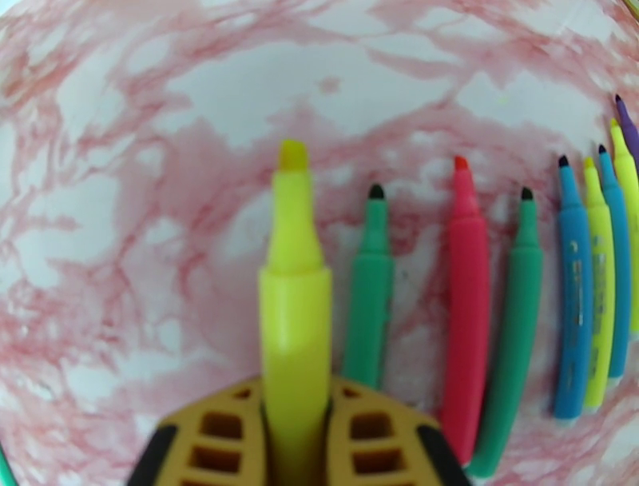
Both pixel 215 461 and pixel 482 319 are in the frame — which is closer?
pixel 215 461

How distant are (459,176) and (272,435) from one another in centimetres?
10.6

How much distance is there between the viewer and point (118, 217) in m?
0.133

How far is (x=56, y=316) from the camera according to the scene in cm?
12.7

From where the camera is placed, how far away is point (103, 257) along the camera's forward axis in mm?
130

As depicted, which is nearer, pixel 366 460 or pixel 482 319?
pixel 366 460

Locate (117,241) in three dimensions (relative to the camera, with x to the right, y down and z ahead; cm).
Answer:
(-8.1, 0.5, 13.1)

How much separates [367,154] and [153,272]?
98 mm

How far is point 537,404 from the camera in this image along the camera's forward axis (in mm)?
100

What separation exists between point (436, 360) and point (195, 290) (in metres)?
0.096

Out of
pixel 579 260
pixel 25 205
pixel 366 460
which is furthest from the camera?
pixel 25 205

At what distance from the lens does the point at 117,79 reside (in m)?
0.149

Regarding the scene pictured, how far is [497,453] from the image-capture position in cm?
8.9

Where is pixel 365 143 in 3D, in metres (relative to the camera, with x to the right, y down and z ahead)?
(0.025, -0.035, 0.128)

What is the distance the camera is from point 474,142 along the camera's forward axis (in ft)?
0.408

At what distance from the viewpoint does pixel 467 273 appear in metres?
0.105

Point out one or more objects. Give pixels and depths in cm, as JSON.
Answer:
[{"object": "yellow marker", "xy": [294, 272], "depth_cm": 6.8}]

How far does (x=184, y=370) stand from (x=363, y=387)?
7.6 centimetres
